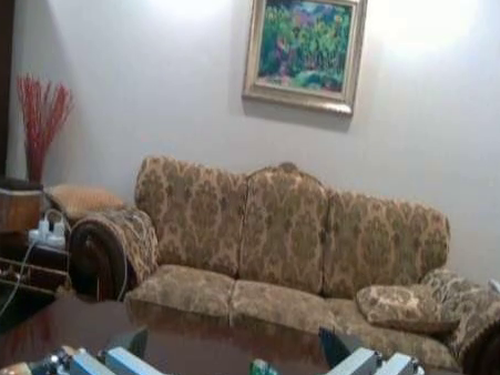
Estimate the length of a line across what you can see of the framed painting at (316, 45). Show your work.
True size ~ 78.3 cm
Edge pixels: (250, 36), (361, 52)
Size in pixels = sqrt((361 - 250)**2 + (52 - 36)**2) = 112 px
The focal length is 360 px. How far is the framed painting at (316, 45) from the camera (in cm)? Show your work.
Depth = focal length * true size / size in pixels = 360 * 78.3 / 112 = 251.7 cm
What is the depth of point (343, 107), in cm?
255.7
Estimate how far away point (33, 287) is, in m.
1.981
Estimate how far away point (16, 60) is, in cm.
277.9
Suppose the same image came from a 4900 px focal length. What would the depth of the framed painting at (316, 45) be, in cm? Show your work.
Depth = focal length * true size / size in pixels = 4900 * 78.3 / 112 = 3425.6 cm
